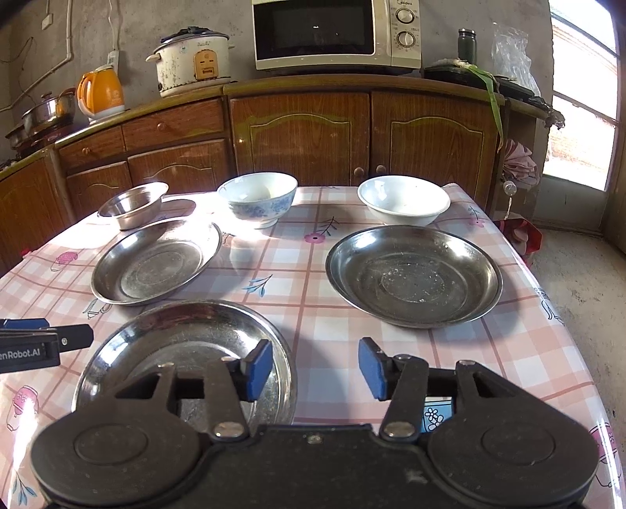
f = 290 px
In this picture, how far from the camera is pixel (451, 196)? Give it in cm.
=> 52.7 centimeters
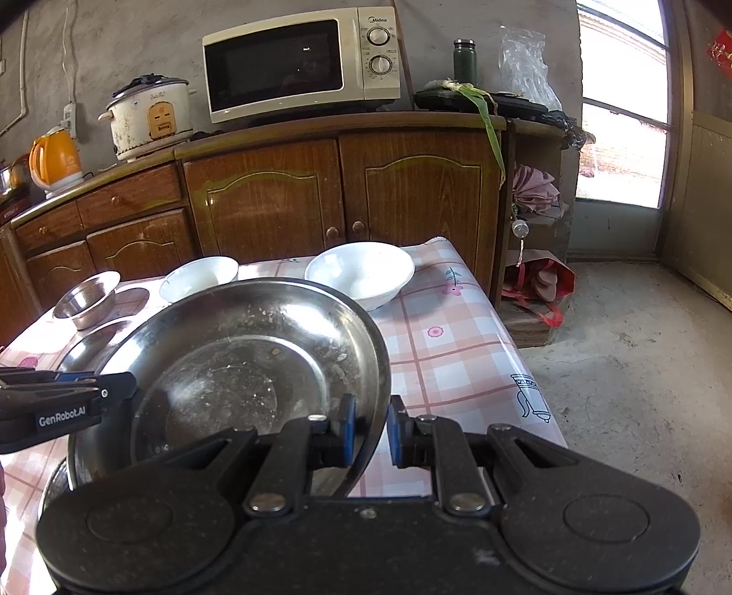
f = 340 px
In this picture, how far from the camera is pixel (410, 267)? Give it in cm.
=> 46.4 centimeters
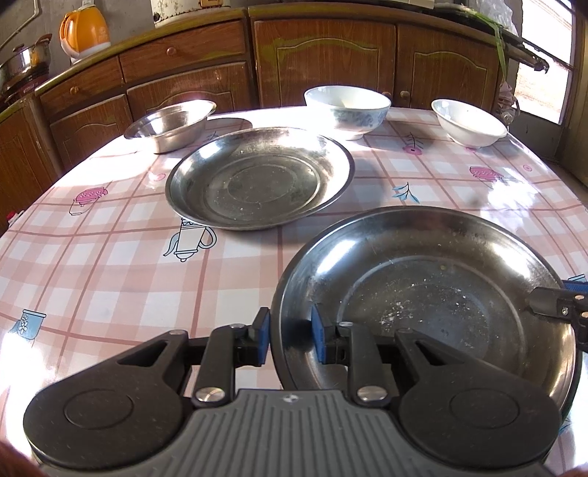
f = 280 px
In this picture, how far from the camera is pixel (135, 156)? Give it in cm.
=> 41.1 centimeters
